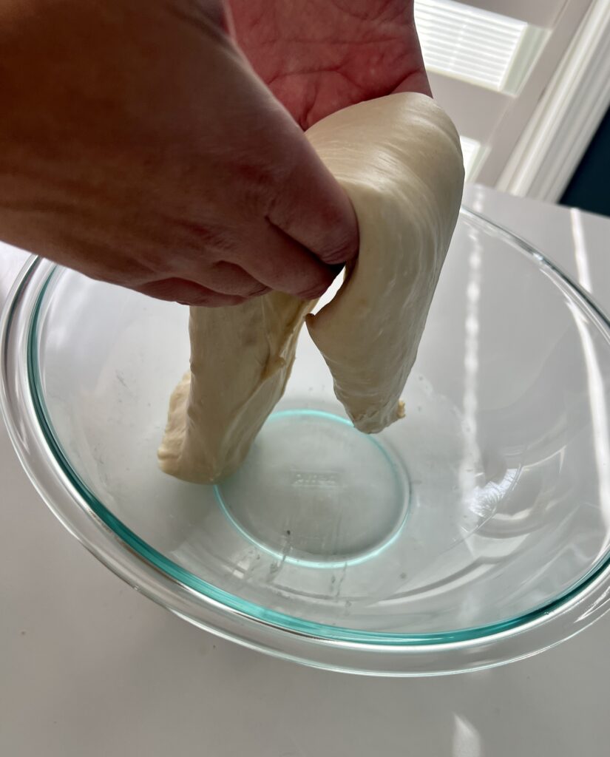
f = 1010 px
### How wide do my fingers need to spread to hold the bowl base at (x=316, y=491)? Tell me briefly.
The real-world width of the bowl base at (x=316, y=491) is close to 4.2 inches.

